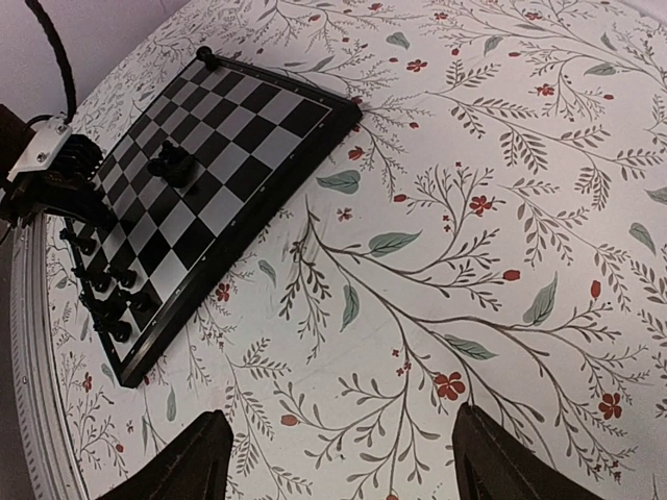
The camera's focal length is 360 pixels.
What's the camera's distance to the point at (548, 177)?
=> I'd estimate 190mm.
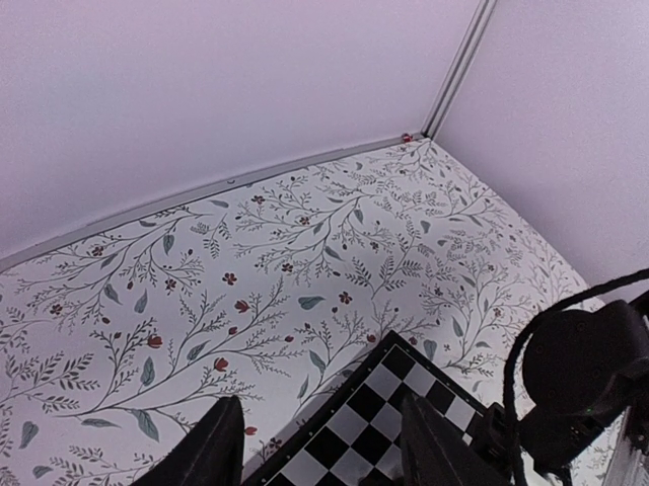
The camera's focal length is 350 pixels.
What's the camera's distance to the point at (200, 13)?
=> I'd estimate 316mm.
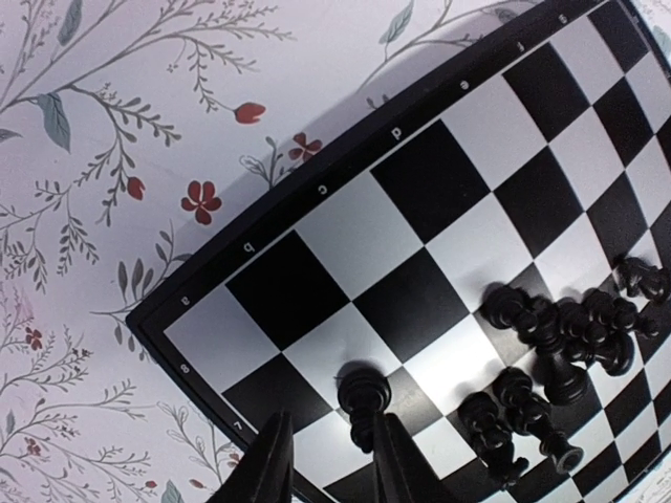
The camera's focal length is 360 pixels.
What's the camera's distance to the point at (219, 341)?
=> I'd estimate 124mm.
